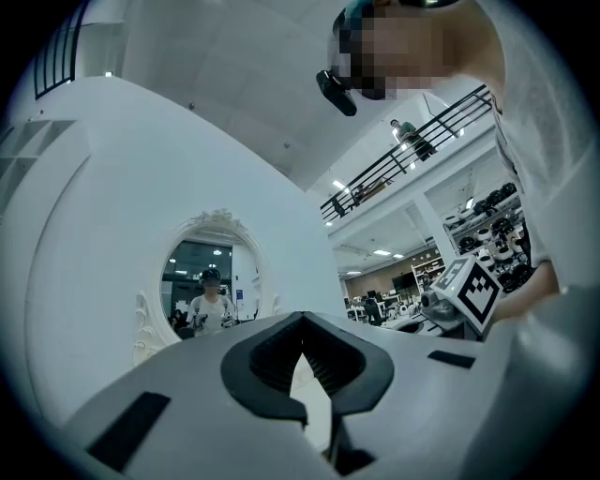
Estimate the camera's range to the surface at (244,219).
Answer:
~71.6 cm
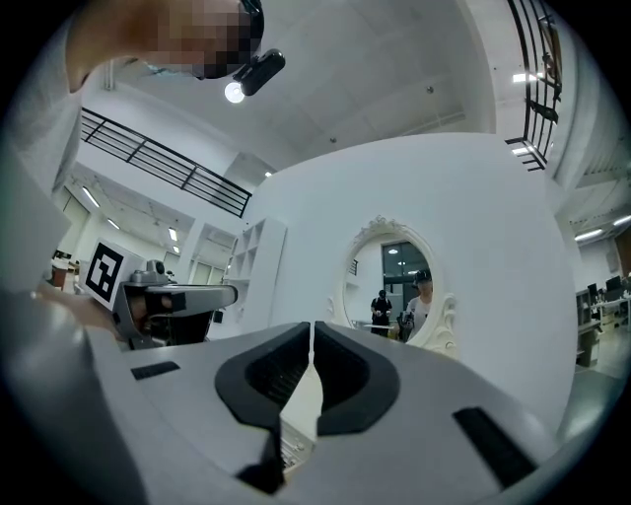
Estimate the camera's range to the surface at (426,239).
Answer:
~58.6 cm
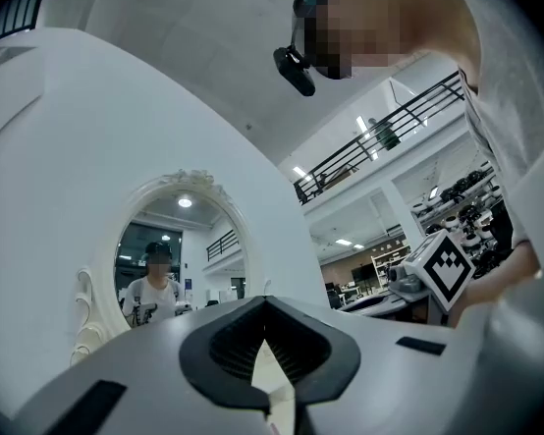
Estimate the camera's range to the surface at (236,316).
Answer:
~7.1 cm
